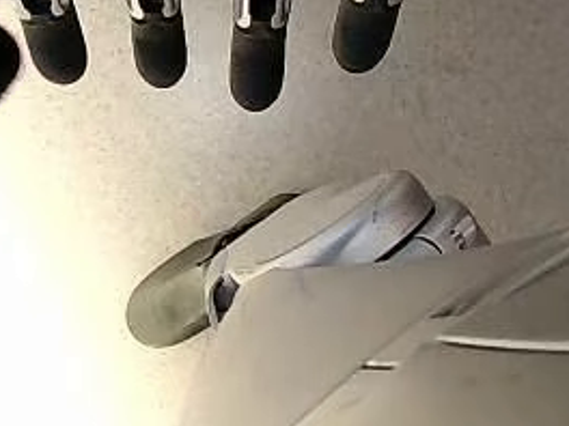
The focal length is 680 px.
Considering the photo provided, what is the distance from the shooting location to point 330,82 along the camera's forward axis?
0.633 metres

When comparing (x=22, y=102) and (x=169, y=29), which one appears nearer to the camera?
(x=169, y=29)

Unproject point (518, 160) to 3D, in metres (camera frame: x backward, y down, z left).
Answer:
(-0.667, -0.046, -0.207)

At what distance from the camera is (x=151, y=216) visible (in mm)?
607

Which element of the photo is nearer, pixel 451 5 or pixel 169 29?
pixel 169 29

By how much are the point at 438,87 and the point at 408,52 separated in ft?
0.135

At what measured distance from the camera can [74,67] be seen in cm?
18.4

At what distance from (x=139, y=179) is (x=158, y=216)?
0.123 feet

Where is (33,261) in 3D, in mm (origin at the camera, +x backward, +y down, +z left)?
(-584, 43, 225)

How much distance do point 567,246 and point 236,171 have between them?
0.445 m

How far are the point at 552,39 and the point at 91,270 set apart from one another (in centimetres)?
46.0

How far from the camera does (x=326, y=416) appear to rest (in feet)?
0.471

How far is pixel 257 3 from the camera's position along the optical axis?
0.180m

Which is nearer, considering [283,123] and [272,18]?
[272,18]

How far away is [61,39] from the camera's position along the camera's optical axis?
0.171m

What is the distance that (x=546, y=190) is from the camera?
2.211ft

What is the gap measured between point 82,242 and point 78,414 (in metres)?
0.161

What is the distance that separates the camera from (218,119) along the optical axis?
2.020 feet

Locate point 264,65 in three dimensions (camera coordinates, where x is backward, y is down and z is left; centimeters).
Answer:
(-19.7, -4.2, 0.6)

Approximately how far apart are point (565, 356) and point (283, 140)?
52.1cm

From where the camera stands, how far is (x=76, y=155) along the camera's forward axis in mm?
588
